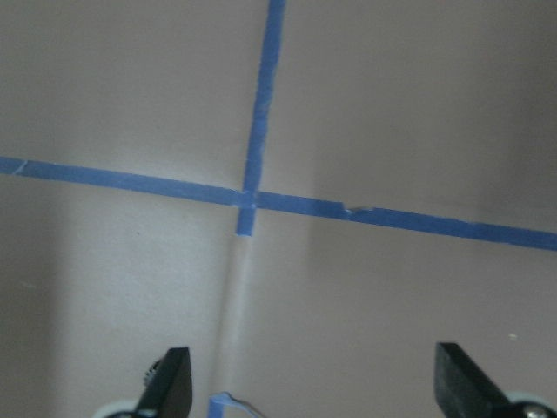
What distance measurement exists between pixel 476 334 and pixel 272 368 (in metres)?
0.12

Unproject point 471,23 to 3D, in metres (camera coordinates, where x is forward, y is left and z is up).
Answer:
(0.214, -0.101, 0.099)

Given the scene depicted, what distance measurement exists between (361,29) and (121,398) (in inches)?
10.43

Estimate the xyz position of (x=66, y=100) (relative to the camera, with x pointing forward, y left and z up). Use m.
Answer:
(0.235, 0.124, 0.063)

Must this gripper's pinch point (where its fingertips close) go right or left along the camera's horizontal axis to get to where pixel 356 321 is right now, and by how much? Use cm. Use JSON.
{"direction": "right", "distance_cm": 3.3}

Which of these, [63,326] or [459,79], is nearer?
[459,79]

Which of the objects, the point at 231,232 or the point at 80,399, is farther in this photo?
the point at 80,399

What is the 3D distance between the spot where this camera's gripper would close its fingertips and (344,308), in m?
0.08

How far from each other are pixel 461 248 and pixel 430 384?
8.5cm

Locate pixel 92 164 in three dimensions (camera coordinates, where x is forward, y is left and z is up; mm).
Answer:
(239, 111, 26)

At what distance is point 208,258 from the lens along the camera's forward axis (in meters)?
0.24

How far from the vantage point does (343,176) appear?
23.0 cm

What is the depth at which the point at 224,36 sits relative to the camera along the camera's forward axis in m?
0.22

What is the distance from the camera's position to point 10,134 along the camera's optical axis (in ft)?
0.79

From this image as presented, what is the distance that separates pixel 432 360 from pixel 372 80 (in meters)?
0.17

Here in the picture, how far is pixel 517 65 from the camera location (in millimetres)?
215

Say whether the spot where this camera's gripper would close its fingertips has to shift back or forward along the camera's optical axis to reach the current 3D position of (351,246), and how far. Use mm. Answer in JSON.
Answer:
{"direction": "forward", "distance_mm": 75}

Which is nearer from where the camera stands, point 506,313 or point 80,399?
point 506,313

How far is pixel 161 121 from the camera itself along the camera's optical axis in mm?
232

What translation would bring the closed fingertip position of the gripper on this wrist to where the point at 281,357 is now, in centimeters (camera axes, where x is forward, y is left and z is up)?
(8.7, 1.1, -3.3)

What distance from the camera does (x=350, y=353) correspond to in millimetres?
244

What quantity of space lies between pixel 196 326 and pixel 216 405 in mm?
53

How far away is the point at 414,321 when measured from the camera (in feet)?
0.78

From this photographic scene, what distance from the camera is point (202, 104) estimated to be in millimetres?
230
